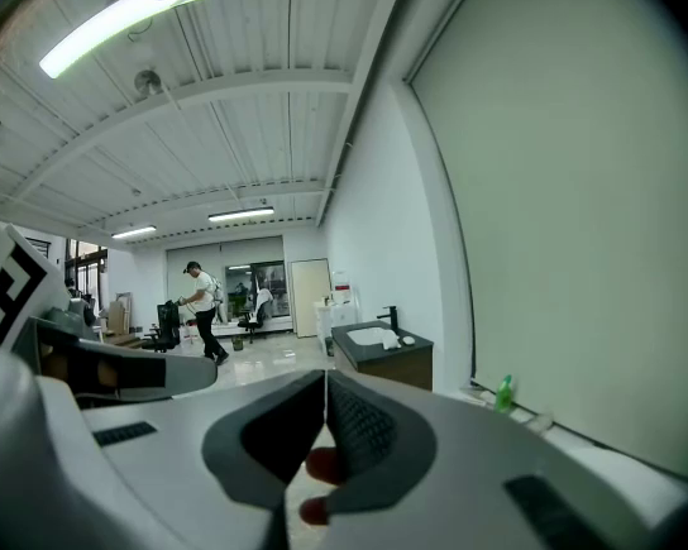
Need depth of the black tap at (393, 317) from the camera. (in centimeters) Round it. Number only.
134
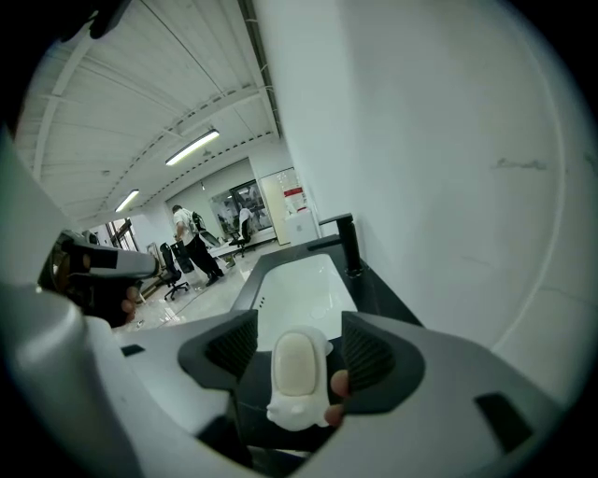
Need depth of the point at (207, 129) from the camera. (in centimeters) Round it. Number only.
190
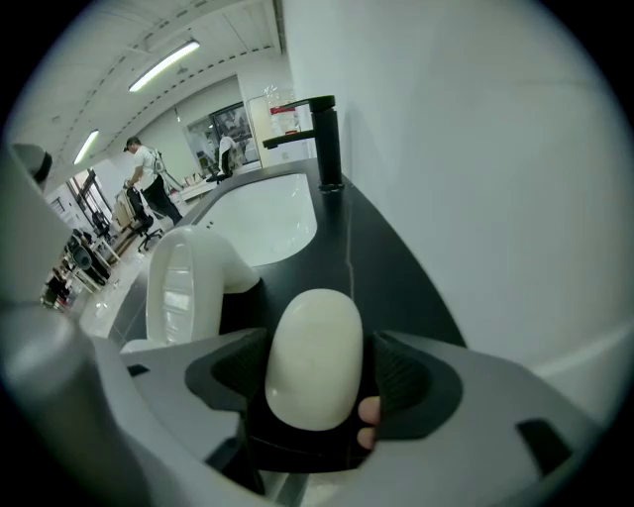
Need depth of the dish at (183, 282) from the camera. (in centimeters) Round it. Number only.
8
